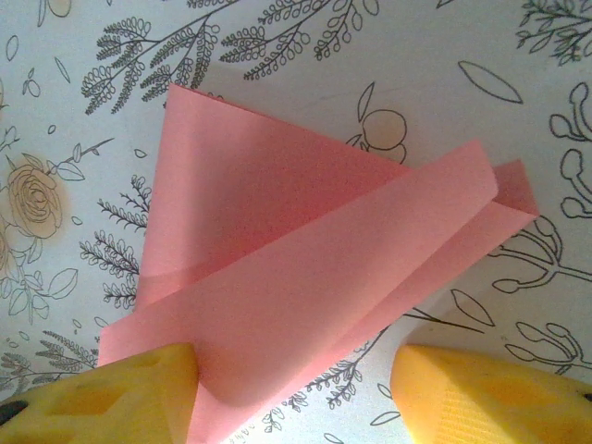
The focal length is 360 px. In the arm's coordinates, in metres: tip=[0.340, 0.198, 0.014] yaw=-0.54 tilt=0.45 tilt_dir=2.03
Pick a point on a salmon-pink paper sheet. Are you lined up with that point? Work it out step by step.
Salmon-pink paper sheet: pixel (290, 236)
Where the gripper would land: (303, 359)
Error right in the picture: about -0.001 m
Error up in the picture: about 0.033 m
Picture right, in the arm's axes = (cos(yaw), sin(yaw)) = (cos(-0.54), sin(-0.54)) = (0.858, -0.514)
Picture up, in the arm's axes = (-sin(yaw), cos(yaw)) = (0.514, 0.858)
Move = error right * picture right + error up * picture up = -0.001 * (0.858, -0.514) + 0.033 * (0.514, 0.858) = (0.016, 0.029) m
New position = tip + move = (0.340, 0.198) + (0.016, 0.029) = (0.356, 0.227) m
Distance to move = sqrt(0.016^2 + 0.029^2) = 0.033 m
Lined up (within 0.02 m)? 0.033 >= 0.02, so no
